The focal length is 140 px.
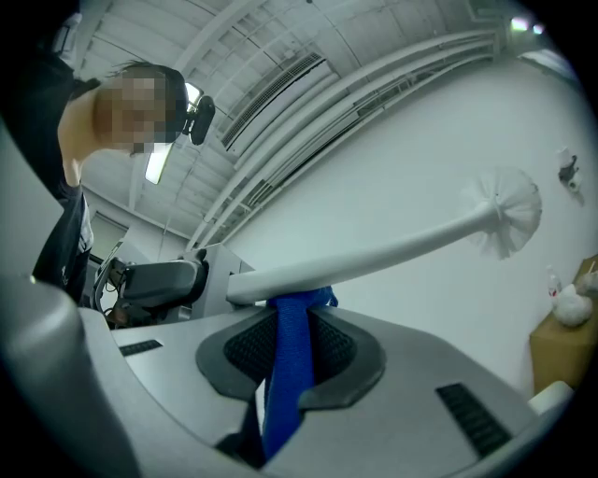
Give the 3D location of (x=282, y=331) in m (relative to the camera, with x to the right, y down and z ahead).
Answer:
(-0.010, 0.067, 0.086)

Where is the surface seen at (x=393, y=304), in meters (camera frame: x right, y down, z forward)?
(0.473, 0.342, 0.567)

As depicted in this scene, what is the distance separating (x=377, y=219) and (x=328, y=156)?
0.943m

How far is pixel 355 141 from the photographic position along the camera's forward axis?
117.7cm

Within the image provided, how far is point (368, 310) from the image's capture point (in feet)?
2.079

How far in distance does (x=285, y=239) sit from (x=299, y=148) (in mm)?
954

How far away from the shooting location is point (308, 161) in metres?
1.411

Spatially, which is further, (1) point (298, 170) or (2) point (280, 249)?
(1) point (298, 170)

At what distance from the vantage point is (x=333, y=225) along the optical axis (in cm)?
99.8

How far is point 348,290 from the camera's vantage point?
747mm

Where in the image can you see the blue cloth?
(286, 373)

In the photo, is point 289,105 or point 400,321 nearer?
point 400,321

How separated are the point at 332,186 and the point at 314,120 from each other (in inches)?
25.73

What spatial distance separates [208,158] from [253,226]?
104.2cm

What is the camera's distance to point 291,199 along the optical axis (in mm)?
1471

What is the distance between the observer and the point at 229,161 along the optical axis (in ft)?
5.078

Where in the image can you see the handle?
[374, 258]

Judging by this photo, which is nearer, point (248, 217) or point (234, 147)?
point (234, 147)

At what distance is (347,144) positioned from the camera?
1242 mm
